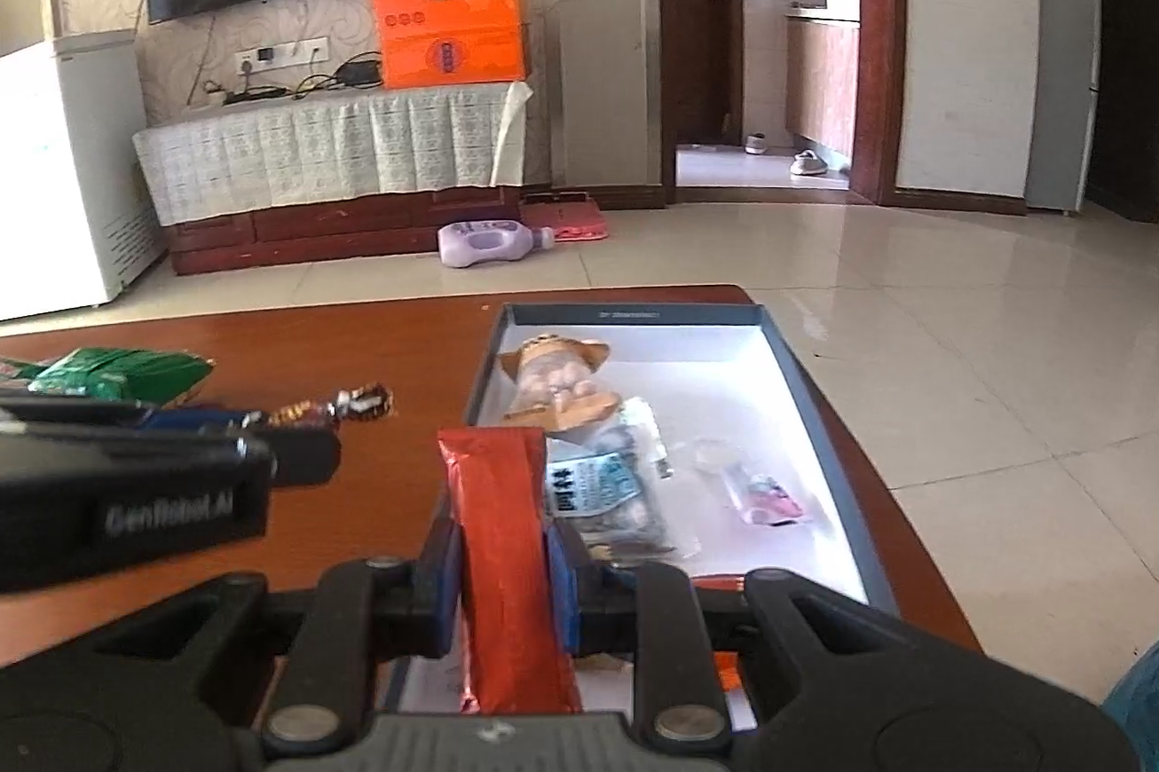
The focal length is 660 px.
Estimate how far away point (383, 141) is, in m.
1.808
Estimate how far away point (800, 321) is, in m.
1.493
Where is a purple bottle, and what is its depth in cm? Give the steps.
Location: (466, 245)
Endpoints: (438, 247), (553, 235)
Size in pixels = √((553 - 438)² + (247 - 235)²) = 116 px
Physical size ≈ 33.6 cm
Distance = focal length × physical size / size in pixels = 660 × 33.6 / 116 = 191.2 cm
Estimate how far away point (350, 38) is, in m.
2.041
